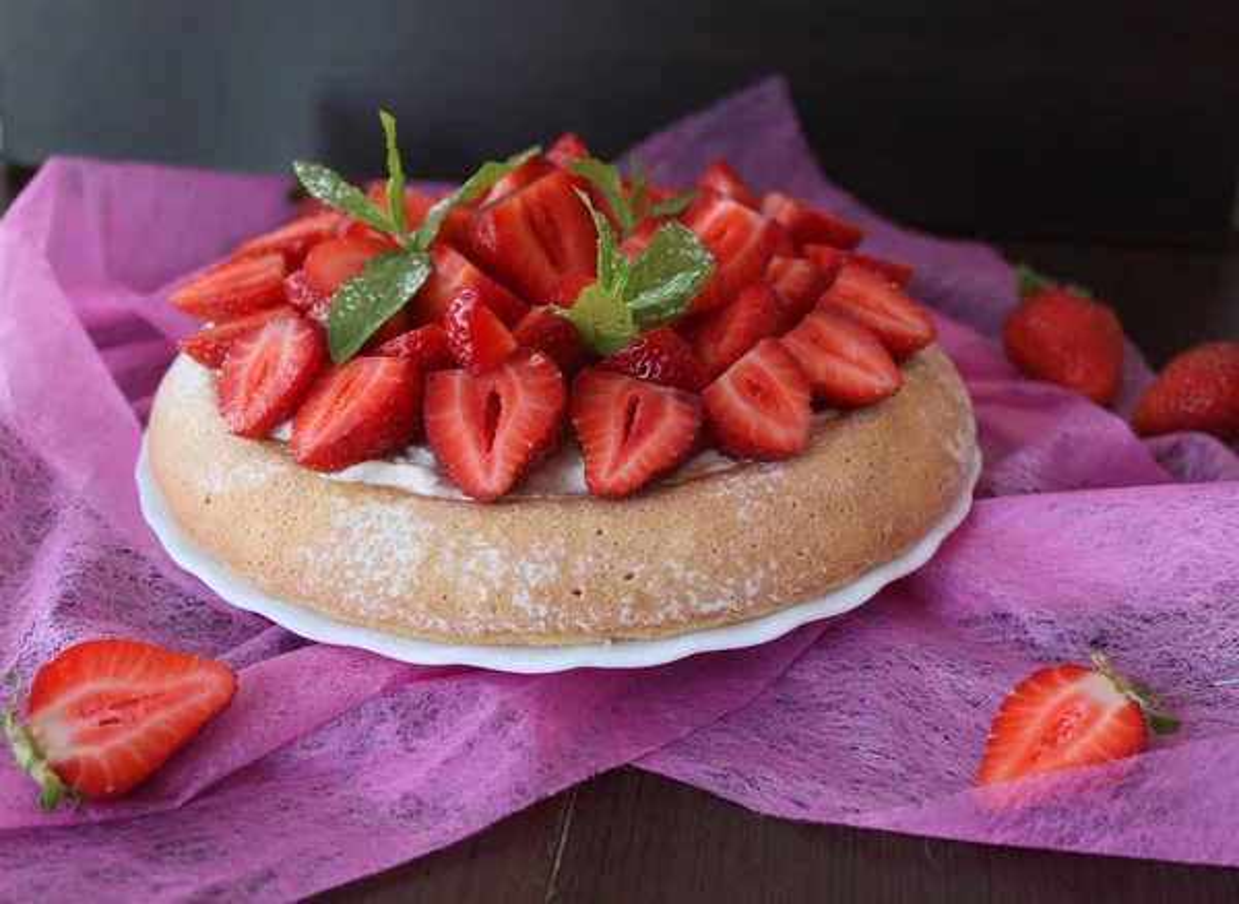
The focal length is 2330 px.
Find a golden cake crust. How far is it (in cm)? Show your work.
Pixel: (570, 533)
Opposite edges: (193, 533), (942, 514)
Size in the image = sqrt((942 - 193)**2 + (533 - 514)**2) = 749 px
Physical size ~ 21.4 cm
Depth = focal length * physical size / size in the image = 2330 * 21.4 / 749 = 66.6 cm
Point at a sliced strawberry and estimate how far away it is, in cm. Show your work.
Pixel: (1068, 723)
Opposite edges: (986, 746), (1147, 700)
Size in the image = sqrt((1147 - 986)**2 + (746 - 700)**2) = 167 px
Physical size ~ 4.5 cm
Depth = focal length * physical size / size in the image = 2330 * 4.5 / 167 = 62.8 cm
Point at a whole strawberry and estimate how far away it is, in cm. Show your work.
Pixel: (1066, 339)
Opposite edges: (1019, 281), (1118, 386)
Size in the image = sqrt((1118 - 1019)**2 + (386 - 281)**2) = 144 px
Physical size ~ 5.3 cm
Depth = focal length * physical size / size in the image = 2330 * 5.3 / 144 = 85.8 cm
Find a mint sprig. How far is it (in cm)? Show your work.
Pixel: (397, 263)
Opposite edges: (331, 358), (533, 147)
Size in the image = sqrt((533 - 331)**2 + (358 - 147)**2) = 292 px
Physical size ~ 8.8 cm
Depth = focal length * physical size / size in the image = 2330 * 8.8 / 292 = 70.2 cm
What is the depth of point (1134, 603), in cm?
69.3
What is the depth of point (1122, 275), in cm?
98.2
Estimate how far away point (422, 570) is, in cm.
65.2
